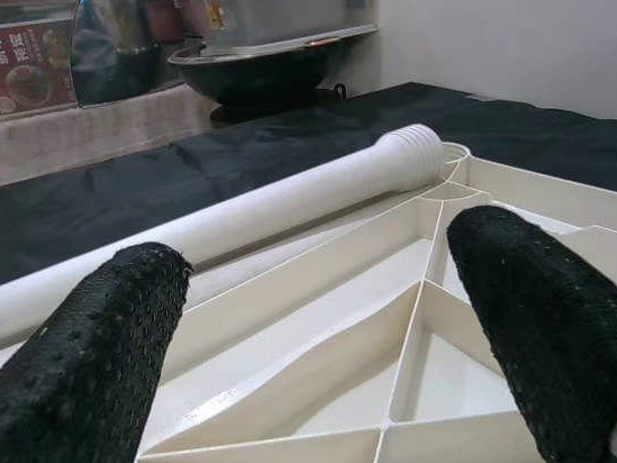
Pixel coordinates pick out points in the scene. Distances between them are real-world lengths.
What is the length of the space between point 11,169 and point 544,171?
1057mm

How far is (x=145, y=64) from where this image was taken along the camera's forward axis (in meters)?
1.086

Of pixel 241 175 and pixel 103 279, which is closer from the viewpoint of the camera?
pixel 103 279

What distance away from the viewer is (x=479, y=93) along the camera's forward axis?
27.37 inches

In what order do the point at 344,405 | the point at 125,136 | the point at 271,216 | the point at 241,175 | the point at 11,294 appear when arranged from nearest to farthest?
the point at 344,405
the point at 11,294
the point at 271,216
the point at 241,175
the point at 125,136

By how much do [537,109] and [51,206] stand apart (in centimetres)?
60.6

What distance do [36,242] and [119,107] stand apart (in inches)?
28.02

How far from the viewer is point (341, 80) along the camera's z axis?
1016 millimetres

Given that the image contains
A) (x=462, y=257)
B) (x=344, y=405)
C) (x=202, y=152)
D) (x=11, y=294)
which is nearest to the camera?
(x=462, y=257)

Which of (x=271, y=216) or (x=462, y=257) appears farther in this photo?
(x=271, y=216)

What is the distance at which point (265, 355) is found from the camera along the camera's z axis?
0.245m

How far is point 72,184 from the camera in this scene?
1.823ft

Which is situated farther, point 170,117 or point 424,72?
point 170,117

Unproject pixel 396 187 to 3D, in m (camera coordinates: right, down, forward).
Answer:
(0.067, -0.034, 0.349)

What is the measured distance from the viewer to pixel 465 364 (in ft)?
0.768

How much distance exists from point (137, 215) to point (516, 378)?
418mm

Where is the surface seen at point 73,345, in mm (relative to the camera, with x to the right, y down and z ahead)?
(-32, 16, 62)

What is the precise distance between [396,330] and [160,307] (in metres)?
0.179

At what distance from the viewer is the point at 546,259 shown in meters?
0.075

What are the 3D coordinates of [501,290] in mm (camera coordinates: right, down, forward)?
(35, 11, 84)

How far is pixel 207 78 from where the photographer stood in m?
0.825

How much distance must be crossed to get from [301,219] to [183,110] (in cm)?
88.3

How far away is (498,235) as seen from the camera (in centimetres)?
8.6
